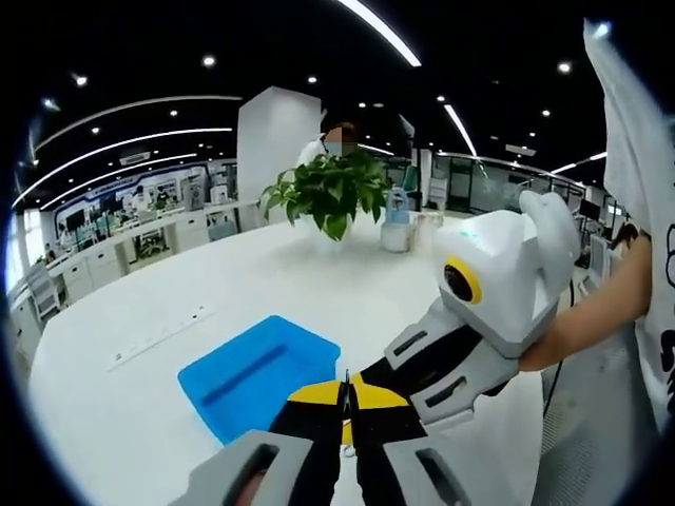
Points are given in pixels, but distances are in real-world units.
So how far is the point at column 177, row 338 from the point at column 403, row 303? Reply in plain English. The distance of the point at column 177, row 338 from the point at column 403, row 303 is about 0.445m.
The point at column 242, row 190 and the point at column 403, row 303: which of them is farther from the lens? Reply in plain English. Of the point at column 242, row 190 and the point at column 403, row 303, the camera is farther from the point at column 242, row 190.
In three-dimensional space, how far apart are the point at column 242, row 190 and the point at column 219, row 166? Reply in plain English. The point at column 242, row 190 and the point at column 219, row 166 are 2.622m apart.
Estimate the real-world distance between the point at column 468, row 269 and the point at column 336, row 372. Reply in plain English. The point at column 468, row 269 and the point at column 336, row 372 sit about 0.240m from each other.
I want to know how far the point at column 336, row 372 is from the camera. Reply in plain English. From the viewpoint of this photo, the point at column 336, row 372 is 0.275m away.
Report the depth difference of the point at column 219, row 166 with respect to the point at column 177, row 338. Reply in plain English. Depth-wise, the point at column 219, row 166 exceeds the point at column 177, row 338 by 4.149m.
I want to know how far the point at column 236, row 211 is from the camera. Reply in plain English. The scene depth at the point at column 236, row 211 is 3.301m.
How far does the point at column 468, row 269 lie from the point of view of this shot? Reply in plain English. Along the camera's viewing axis, the point at column 468, row 269 is 0.091m out.
